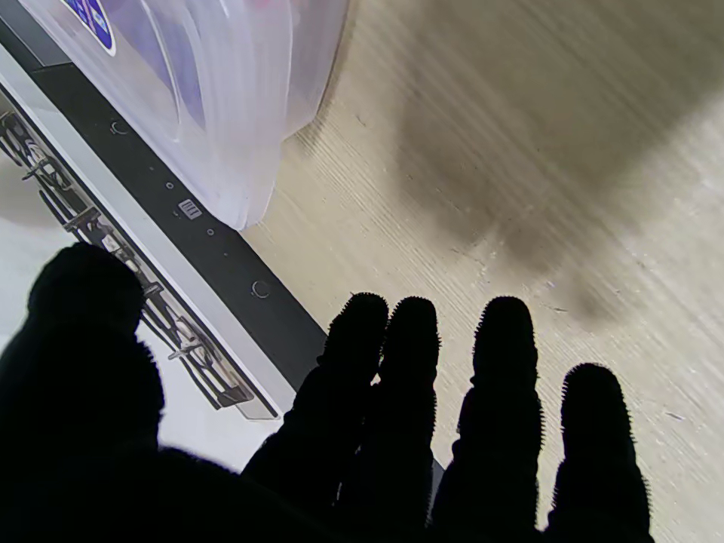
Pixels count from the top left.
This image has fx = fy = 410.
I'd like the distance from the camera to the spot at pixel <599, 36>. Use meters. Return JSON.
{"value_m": 0.102}
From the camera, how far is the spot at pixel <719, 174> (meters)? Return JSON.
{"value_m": 0.100}
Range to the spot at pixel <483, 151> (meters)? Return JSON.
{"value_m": 0.144}
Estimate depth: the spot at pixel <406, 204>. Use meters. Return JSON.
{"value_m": 0.187}
